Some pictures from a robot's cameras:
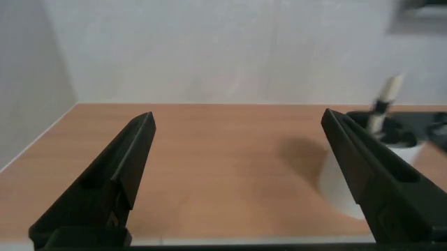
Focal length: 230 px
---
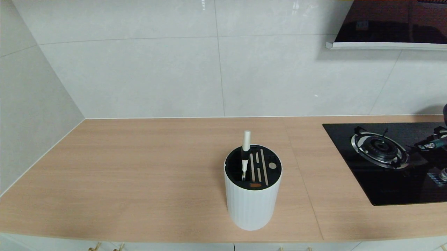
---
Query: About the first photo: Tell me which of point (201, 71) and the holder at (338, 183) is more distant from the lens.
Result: point (201, 71)
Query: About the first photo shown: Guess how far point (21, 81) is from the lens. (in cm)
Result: 66
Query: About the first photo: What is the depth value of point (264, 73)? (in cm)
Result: 92
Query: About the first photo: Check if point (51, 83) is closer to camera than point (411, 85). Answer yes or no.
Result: Yes.
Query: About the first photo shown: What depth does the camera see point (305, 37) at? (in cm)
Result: 84
